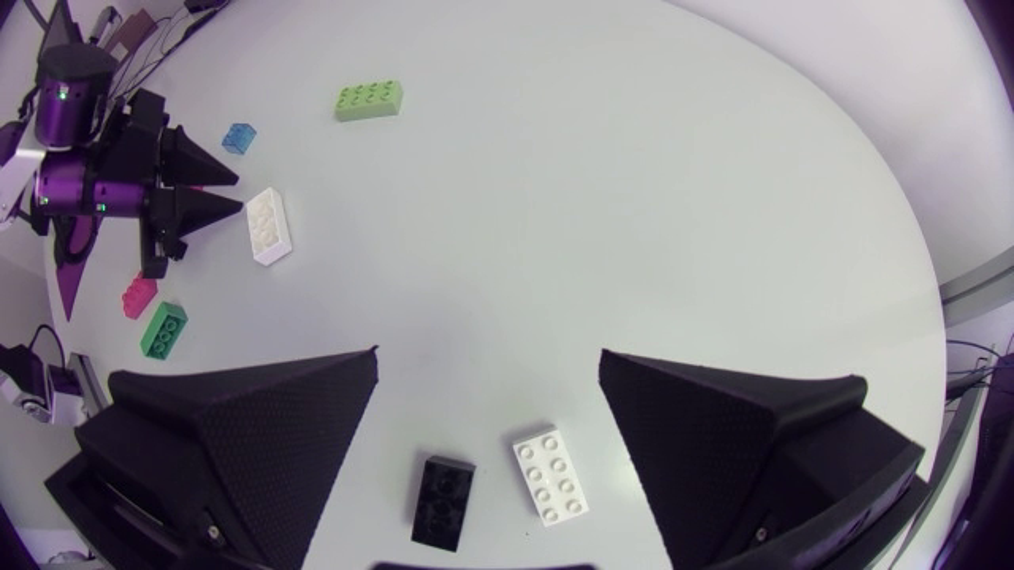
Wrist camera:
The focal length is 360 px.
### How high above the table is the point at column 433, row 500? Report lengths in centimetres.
2.1

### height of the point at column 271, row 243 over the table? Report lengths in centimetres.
1.9

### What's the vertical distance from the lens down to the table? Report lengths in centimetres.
25.0

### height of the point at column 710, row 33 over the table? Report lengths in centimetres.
0.0

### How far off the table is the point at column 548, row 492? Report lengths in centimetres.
2.2

